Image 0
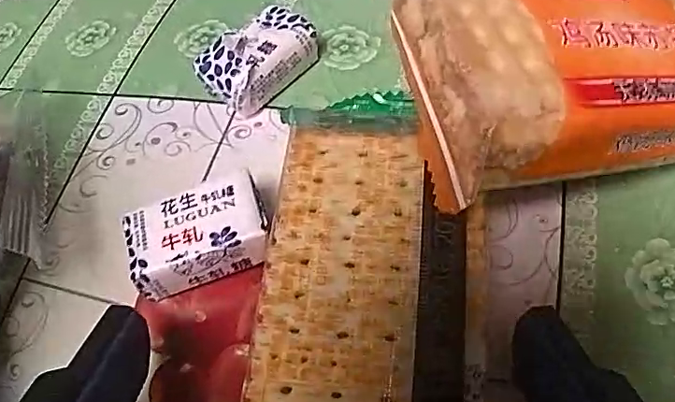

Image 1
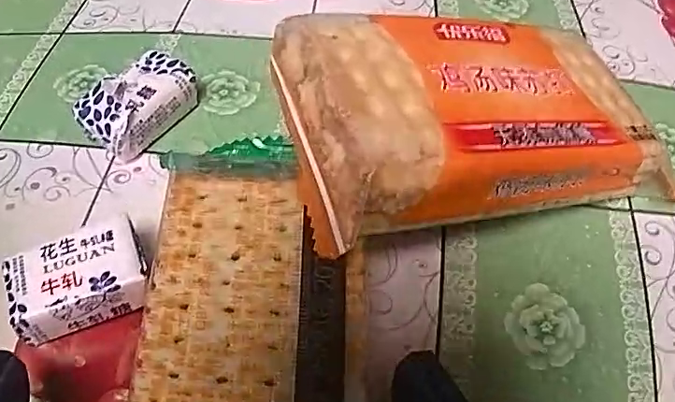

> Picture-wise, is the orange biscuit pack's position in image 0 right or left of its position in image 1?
right
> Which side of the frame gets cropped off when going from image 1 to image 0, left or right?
right
